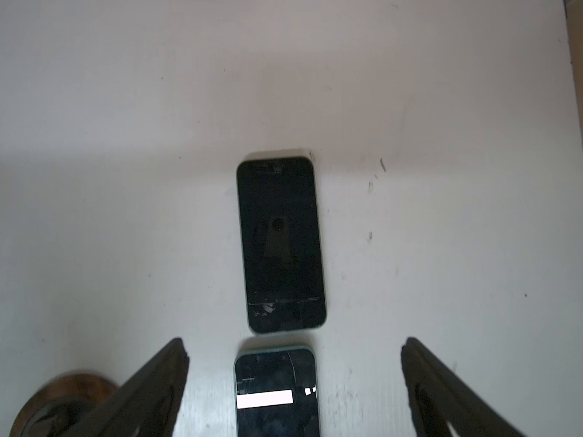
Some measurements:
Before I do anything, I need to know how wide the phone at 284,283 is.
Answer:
0.070 meters
